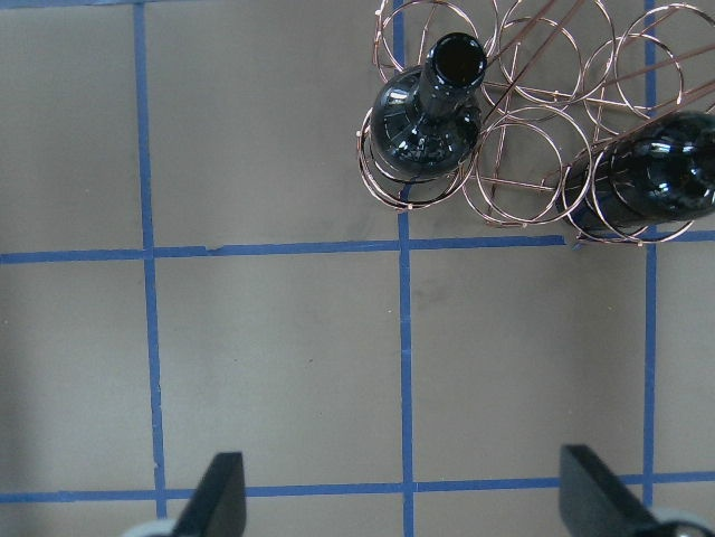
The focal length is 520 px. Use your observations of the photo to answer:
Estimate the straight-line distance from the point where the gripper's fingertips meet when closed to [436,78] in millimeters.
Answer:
164

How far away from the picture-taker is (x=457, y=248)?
493 mm

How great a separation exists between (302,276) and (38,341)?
0.867ft

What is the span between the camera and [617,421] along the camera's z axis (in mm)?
503

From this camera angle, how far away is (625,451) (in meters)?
0.505

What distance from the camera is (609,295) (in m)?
0.496

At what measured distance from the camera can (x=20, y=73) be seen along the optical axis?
481 mm

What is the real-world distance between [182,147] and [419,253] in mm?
245

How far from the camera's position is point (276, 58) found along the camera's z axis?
1.578 feet

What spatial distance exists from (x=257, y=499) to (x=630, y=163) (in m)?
0.443

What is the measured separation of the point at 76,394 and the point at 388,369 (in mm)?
305

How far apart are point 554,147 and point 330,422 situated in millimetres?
329

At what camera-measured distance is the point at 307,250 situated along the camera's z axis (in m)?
0.493

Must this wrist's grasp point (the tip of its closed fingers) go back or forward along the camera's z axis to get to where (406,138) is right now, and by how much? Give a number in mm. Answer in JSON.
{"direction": "forward", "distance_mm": 154}

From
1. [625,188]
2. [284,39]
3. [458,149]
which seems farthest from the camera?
[284,39]

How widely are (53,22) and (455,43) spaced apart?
43.1cm

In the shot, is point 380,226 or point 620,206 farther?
point 380,226

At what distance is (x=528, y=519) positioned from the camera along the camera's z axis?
0.510 metres

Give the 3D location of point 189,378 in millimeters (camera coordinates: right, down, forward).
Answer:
(-170, 110, 501)

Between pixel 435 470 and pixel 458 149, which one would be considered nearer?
pixel 458 149

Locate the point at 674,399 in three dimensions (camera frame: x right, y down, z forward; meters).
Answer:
(0.303, 0.132, 0.502)

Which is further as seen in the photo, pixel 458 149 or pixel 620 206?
pixel 620 206

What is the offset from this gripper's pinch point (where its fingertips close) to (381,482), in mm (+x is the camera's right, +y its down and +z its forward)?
(6, 154, 348)

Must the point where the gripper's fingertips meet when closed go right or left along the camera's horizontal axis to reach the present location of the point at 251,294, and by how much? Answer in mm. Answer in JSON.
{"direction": "left", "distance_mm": 119}

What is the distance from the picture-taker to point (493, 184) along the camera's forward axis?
48.8 centimetres

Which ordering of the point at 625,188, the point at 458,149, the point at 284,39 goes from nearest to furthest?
the point at 458,149, the point at 625,188, the point at 284,39

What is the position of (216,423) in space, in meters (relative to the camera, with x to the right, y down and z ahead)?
(-0.145, 0.155, 0.504)
